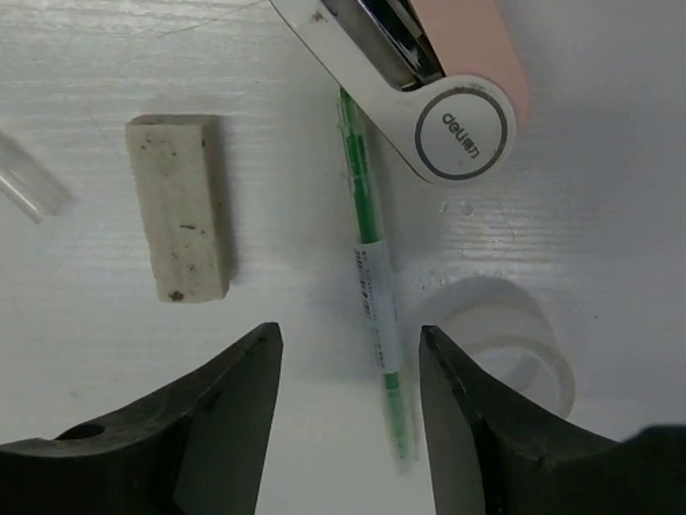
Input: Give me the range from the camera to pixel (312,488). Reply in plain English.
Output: Maybe 215 mm.
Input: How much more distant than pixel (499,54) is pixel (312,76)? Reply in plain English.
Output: Roughly 26 mm farther from the camera.
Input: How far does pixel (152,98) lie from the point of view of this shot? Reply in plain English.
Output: The camera is 146 mm from pixel (152,98).
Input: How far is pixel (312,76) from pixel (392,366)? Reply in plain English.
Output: Roughly 96 mm.
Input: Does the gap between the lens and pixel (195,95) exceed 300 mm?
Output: nope
